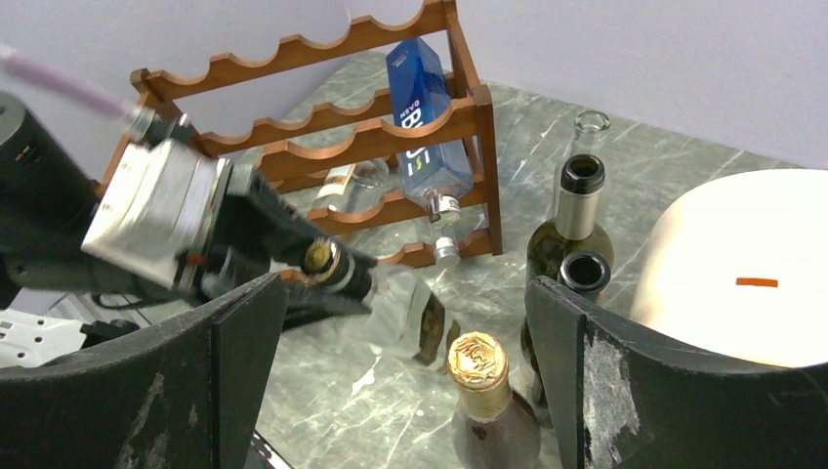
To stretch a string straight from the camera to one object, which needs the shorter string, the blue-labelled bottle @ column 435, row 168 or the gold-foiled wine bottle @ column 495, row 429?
The gold-foiled wine bottle.
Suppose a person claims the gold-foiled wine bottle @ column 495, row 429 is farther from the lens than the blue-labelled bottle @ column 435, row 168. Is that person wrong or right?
Wrong.
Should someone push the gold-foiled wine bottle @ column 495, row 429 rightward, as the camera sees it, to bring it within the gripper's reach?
No.
